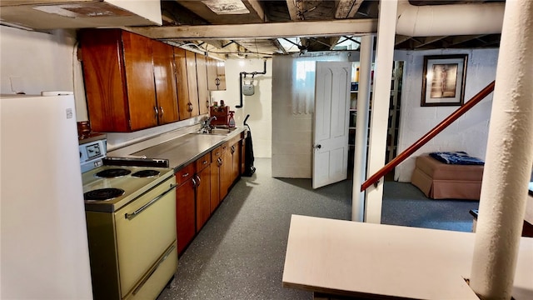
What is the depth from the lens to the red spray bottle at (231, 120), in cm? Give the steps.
Edge pixels: (231, 110), (231, 127)
Real size across the line of sight: about 27.6 cm
Size in the image = 127 - 110 = 17 px
Focal length: about 300 px
Distance from the camera = focal length * real size / size in the image = 300 * 27.6 / 17 = 487.1 cm
